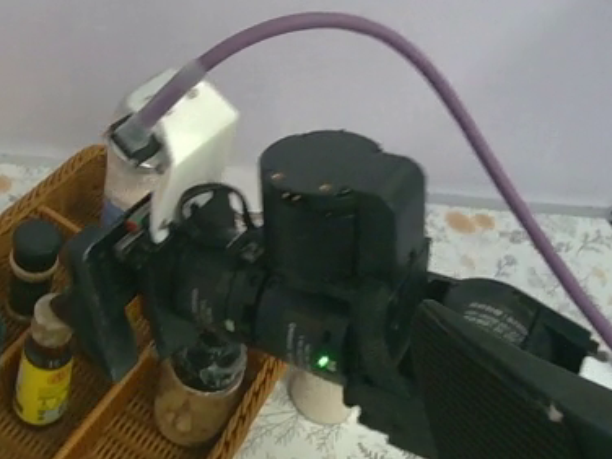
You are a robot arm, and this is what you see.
How far is pixel <220, 83> from where the picture was taken?
1. 0.375 m
2. 0.185 m
3. 0.091 m
4. 0.760 m
4
Measure the straight-line distance from pixel <220, 83> to pixel <189, 148>.
1. 0.442 m
2. 0.968 m
1
What is the distance between the camera and pixel <199, 231>?
1. 0.546 m
2. 0.250 m
3. 0.369 m
3
